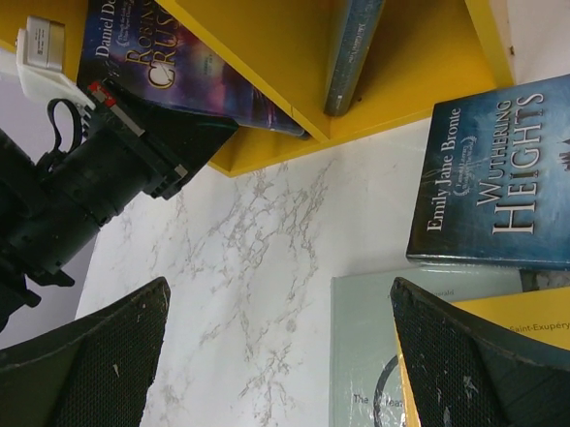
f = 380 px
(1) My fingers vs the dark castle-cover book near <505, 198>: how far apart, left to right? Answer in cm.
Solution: Right by 15.5 centimetres.
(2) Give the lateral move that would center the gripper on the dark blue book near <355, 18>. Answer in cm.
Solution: Right by 5.9 centimetres.
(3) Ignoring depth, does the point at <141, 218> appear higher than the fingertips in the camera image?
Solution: Yes.
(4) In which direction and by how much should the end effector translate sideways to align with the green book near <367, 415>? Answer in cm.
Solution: Right by 6.6 centimetres.
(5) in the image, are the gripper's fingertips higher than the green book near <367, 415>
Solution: Yes.
